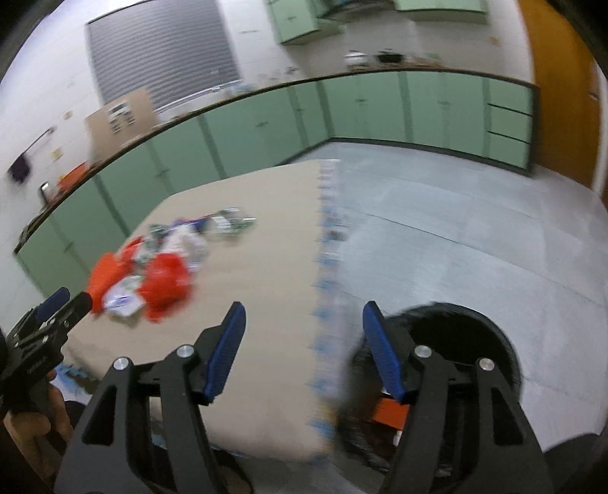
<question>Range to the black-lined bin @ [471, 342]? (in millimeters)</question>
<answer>365 mm.</answer>
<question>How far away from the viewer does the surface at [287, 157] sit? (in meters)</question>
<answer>2.110 m.</answer>
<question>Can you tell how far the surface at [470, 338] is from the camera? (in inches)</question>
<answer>14.4 in.</answer>
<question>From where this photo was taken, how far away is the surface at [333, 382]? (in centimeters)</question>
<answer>16.9 cm.</answer>
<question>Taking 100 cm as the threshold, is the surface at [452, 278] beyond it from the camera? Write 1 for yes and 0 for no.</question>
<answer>0</answer>
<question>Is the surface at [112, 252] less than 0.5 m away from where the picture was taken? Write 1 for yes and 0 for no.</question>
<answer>0</answer>
